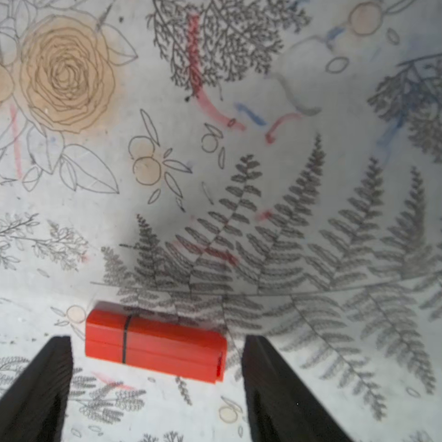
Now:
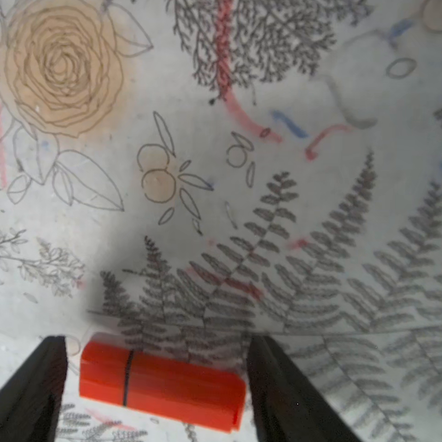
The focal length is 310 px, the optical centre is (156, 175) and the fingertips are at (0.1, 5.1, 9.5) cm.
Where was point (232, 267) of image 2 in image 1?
[211, 238]
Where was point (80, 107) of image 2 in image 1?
[81, 108]
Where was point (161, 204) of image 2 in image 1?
[149, 186]
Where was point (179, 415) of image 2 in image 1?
[171, 370]
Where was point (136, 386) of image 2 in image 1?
[134, 347]
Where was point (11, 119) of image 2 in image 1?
[25, 121]
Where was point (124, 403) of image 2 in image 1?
[124, 361]
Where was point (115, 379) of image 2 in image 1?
[116, 342]
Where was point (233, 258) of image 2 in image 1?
[211, 230]
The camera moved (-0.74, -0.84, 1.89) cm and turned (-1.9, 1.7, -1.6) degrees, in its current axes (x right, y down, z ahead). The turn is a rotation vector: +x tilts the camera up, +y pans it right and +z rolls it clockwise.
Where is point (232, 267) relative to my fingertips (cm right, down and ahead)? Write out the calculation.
In image 1: (211, 238)
Lens distortion: small
With the camera's turn undone = (211, 238) rotated by (1.9, -1.7, 1.6) degrees = (200, 228)
Disparity in y = 228 - 267 = -39 px
Pixels from centre = 228 - 175 = 53 px
Depth = (focal length * move down - pixels from centre * move ahead) / disparity = (310 * (-0.84) - 53 * 1.89) / (-39) = (-260.4 - 100.17) / (-39) = -360.57 / (-39) = 9.2 cm
Right of the camera ≈ 2.3 cm
Down from the camera ≈ 2.5 cm
Offset = (right, down, depth) - fingertips = (2.3, 2.5, 9.2) - (0.1, 5.1, 9.5) = (2.2, -2.6, -0.3) cm
Between the fingers? no
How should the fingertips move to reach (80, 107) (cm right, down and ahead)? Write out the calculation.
In image 1: (81, 108)
Lens distortion: small, but non-square pixels can throw off triangulation
Depth ≈ 9.4 cm
Right of the camera ≈ -2.3 cm
Down from the camera ≈ -1.9 cm
Offset = (right, down, depth) - fingertips = (-2.3, -1.9, 9.4) - (0.1, 5.1, 9.5) = (-2.4, -7.0, -0.1) cm
Between the fingers? no
